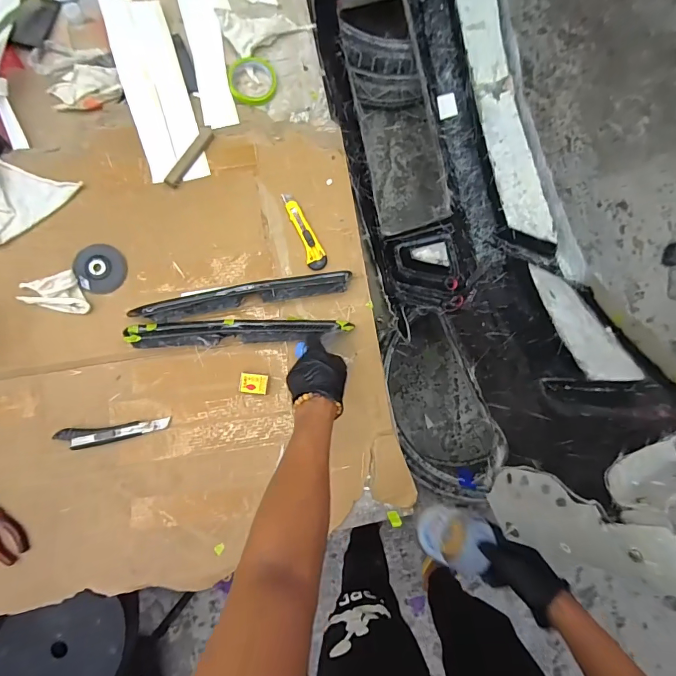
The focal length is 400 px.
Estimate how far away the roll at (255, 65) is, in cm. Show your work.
Edge pixels: (228, 82), (277, 82)
Physical size across the view ≈ 10.1 cm
Size in pixels = 277 - 228 = 49 px
Depth = focal length * physical size / size in pixels = 400 * 10.1 / 49 = 82.4 cm
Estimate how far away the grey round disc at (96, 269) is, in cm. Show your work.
Edge pixels: (72, 269), (127, 269)
Physical size across the view ≈ 10.5 cm
Size in pixels = 127 - 72 = 55 px
Depth = focal length * physical size / size in pixels = 400 * 10.5 / 55 = 76.4 cm
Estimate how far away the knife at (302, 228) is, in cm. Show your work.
Edge pixels: (288, 195), (317, 270)
Physical size across the view ≈ 15.8 cm
Size in pixels = sqrt((317 - 288)^2 + (270 - 195)^2) = 80 px
Depth = focal length * physical size / size in pixels = 400 * 15.8 / 80 = 79.0 cm
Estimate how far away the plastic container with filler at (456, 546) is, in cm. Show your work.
Edge pixels: (416, 524), (490, 563)
Physical size across the view ≈ 12.8 cm
Size in pixels = sqrt((490 - 416)^2 + (563 - 524)^2) = 84 px
Depth = focal length * physical size / size in pixels = 400 * 12.8 / 84 = 61.0 cm
